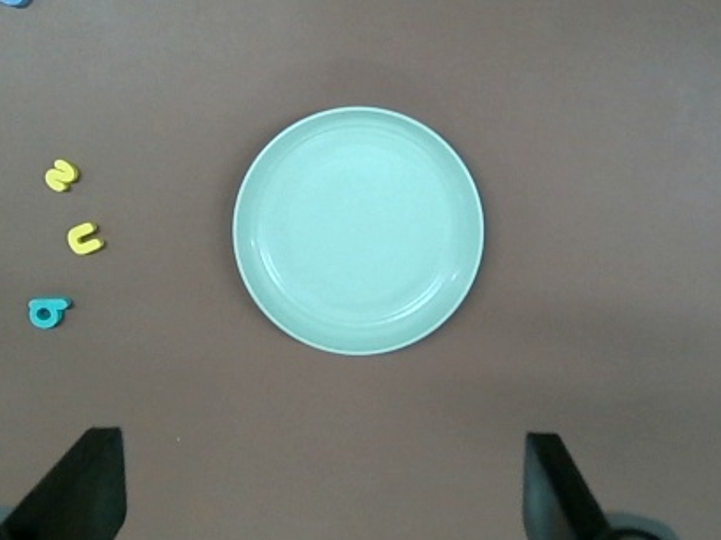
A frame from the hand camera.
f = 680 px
Edge to edge, the green plate spans 19.8 cm.
Judging by eye, the green plate is 55.7 cm from the camera.
